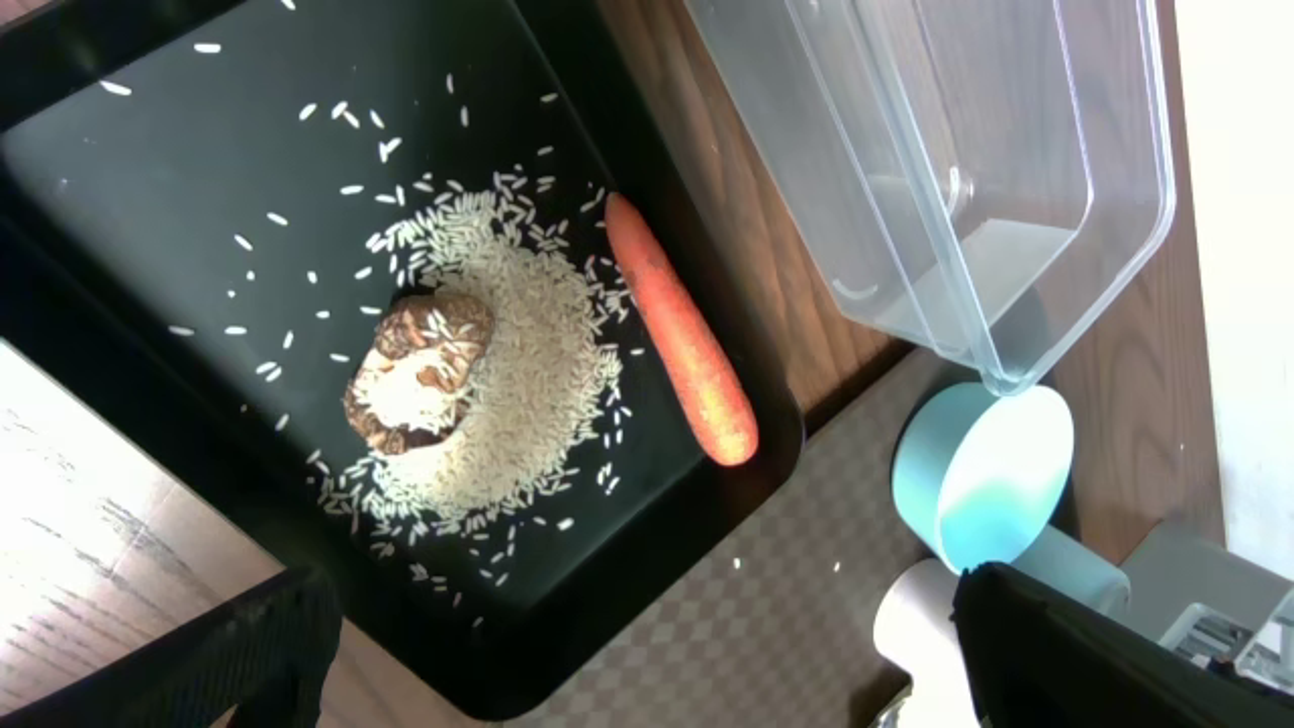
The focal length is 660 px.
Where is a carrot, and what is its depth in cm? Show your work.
Pixel: (702, 377)
Edge pixels: (618, 194), (741, 462)
Size in the image = √((741 - 618)² + (462 - 194)²) = 295 px
Actual size ≈ 13.2 cm
Depth = focal length × actual size / size in the image = 660 × 13.2 / 295 = 29.5 cm
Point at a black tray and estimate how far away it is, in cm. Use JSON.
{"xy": [150, 172], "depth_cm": 19.8}
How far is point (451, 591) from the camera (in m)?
0.284
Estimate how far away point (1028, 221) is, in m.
0.337
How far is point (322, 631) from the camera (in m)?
0.090
